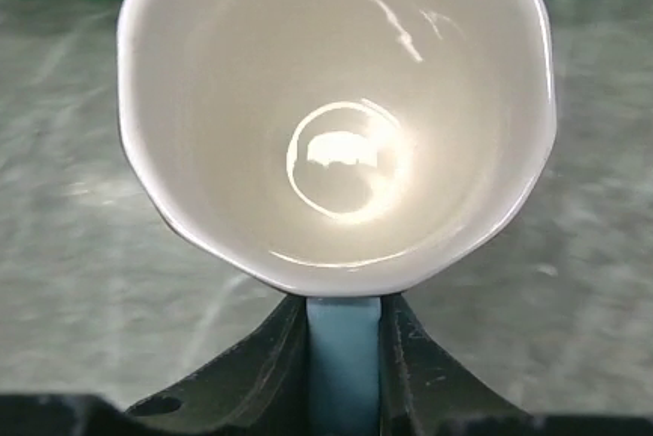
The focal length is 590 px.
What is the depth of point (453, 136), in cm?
11.5
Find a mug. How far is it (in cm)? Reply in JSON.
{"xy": [338, 125], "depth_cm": 12.1}
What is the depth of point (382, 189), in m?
0.120
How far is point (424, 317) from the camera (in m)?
0.319
